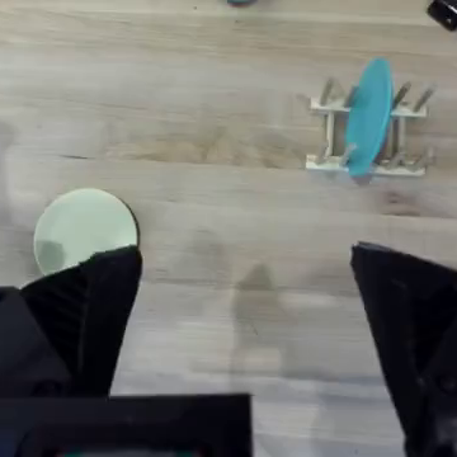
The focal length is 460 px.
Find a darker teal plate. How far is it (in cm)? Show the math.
Pixel: (372, 113)
Edge pixels: (357, 176), (381, 58)
Span in the image = √((381 - 357)² + (176 - 58)²) = 120 px
True span ≈ 11.2 cm
Distance from the camera = focal length · true span / span in the image = 460 · 11.2 / 120 = 42.9 cm
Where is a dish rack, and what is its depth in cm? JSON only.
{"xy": [331, 163], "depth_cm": 50.3}
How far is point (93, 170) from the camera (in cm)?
53.0
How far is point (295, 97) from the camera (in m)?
0.533
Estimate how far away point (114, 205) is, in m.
0.522
